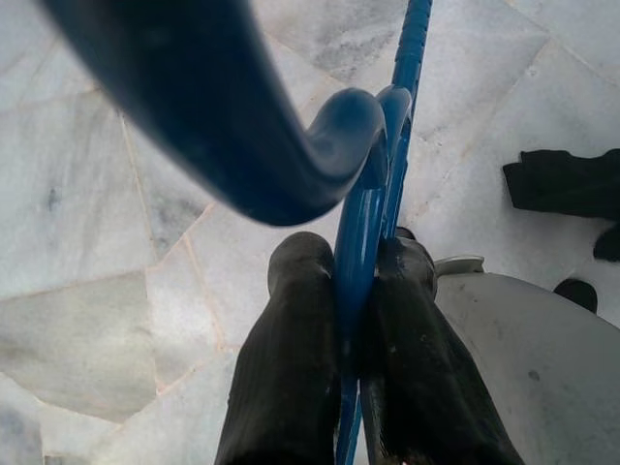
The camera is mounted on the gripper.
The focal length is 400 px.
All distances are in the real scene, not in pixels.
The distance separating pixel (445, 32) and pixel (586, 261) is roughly 40.8 cm.
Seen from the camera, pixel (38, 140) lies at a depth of 67.3 cm.
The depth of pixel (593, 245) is 59.1 cm.
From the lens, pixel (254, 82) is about 6.6 cm away.
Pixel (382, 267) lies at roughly 8.4 cm from the camera.
